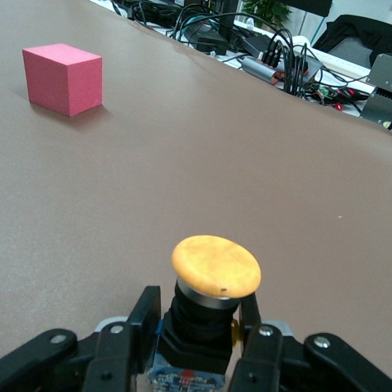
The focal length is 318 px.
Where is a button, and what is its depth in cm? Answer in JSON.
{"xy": [216, 265], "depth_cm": 12.5}
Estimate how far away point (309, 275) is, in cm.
24.5
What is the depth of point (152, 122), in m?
0.401
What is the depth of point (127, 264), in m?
0.218
